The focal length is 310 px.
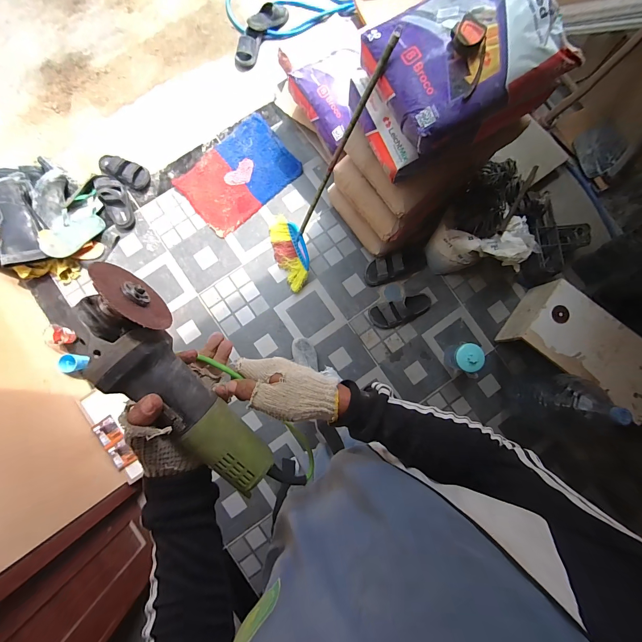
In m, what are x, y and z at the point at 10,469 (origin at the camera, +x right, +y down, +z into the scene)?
(-1.005, 0.482, 1.005)

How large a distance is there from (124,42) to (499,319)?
8.622 ft

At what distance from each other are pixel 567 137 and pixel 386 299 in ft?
4.008

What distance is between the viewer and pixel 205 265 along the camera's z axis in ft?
5.037

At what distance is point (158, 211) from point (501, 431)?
6.624ft

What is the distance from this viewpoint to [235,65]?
1.766 meters

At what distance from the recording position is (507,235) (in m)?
1.268

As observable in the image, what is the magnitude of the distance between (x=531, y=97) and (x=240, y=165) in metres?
1.247

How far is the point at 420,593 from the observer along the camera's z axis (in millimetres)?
193

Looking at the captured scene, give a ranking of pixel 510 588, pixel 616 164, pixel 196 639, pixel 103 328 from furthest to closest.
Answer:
1. pixel 616 164
2. pixel 196 639
3. pixel 103 328
4. pixel 510 588

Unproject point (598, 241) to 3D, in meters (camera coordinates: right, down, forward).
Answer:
(1.375, -0.395, 1.539)

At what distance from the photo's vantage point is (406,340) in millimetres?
1516

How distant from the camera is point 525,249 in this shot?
126.6cm

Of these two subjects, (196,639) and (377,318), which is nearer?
(196,639)

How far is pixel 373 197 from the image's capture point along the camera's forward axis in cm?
123.6

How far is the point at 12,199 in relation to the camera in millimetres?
1434

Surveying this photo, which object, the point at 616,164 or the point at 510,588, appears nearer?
the point at 510,588

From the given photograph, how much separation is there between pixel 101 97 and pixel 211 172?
90.9cm

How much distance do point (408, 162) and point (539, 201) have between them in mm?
777

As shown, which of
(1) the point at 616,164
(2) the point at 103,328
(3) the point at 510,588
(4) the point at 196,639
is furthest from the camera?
(1) the point at 616,164

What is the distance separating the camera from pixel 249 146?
1.616m

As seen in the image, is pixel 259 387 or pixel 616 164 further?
pixel 616 164

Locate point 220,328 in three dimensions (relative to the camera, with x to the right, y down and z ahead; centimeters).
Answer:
(-48.6, 3.8, 150.7)
